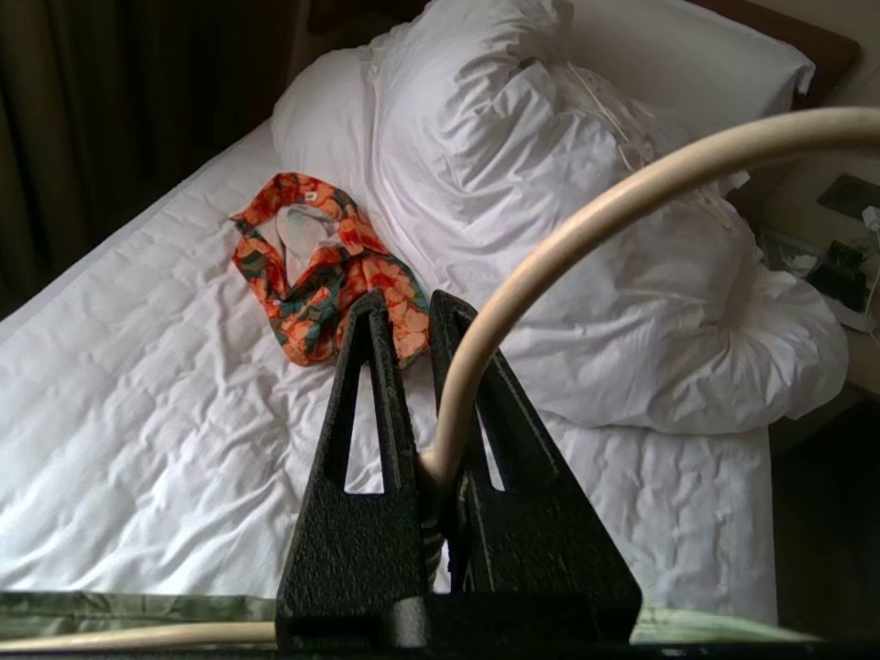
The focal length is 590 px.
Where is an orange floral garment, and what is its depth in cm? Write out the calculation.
Location: (320, 266)
Edges: (266, 315), (383, 245)
Span in pixels = √((383 − 266)² + (315 − 245)²) = 136 px
Real span ≈ 22.1 cm
Distance from the camera = focal length × real span ÷ span in pixels = 590 × 22.1 ÷ 136 = 95.9 cm
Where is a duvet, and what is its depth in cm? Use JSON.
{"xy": [602, 274], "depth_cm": 85.0}
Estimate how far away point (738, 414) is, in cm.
93.5
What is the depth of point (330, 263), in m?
0.899
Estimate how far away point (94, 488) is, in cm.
72.6
